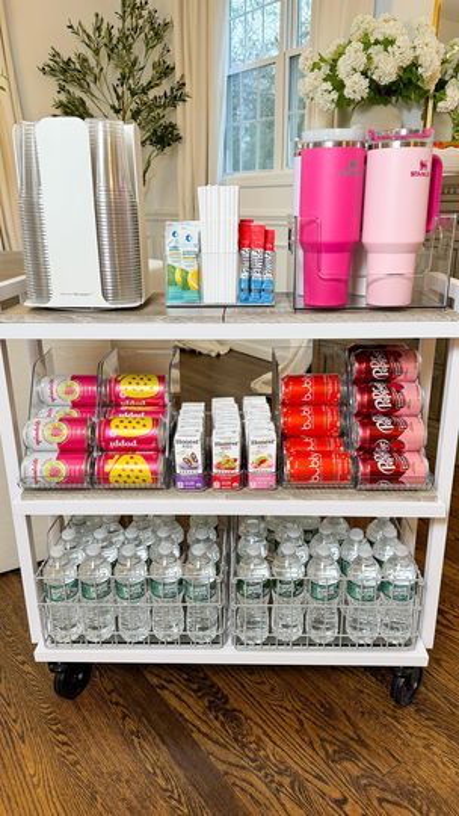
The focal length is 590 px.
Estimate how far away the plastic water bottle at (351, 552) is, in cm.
121.1
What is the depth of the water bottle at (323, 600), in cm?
117.8
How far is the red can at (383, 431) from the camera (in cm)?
109.1
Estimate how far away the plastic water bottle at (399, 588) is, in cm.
116.4
